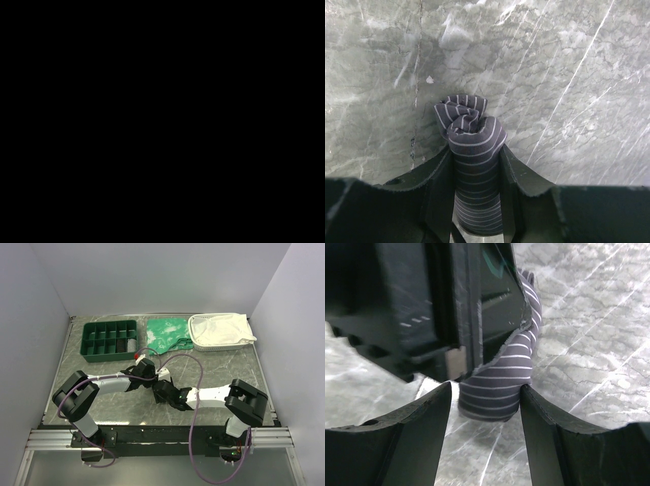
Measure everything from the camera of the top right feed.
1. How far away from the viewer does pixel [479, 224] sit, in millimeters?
around 143 mm
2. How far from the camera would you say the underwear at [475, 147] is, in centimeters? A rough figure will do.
around 12 cm
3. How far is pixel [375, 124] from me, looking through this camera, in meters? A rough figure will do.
around 0.13 m
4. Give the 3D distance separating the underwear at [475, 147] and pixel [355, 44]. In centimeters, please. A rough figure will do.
around 9 cm
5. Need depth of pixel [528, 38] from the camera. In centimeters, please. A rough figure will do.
around 17 cm
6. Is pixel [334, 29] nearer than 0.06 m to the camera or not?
no
